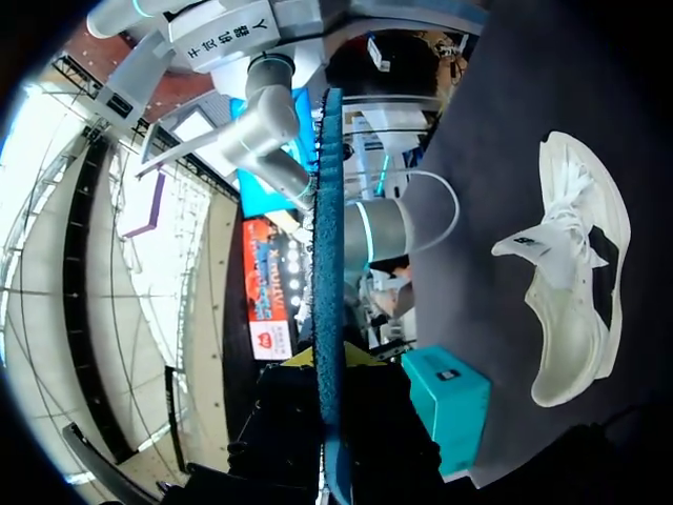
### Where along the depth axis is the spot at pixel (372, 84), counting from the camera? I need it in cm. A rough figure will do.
147

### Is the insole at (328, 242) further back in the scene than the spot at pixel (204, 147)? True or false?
false

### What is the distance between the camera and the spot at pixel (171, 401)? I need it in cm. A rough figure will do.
353

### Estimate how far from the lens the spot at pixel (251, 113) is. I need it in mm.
356

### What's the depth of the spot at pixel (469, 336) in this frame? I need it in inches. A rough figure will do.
18

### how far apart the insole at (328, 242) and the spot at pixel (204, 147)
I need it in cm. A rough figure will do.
378

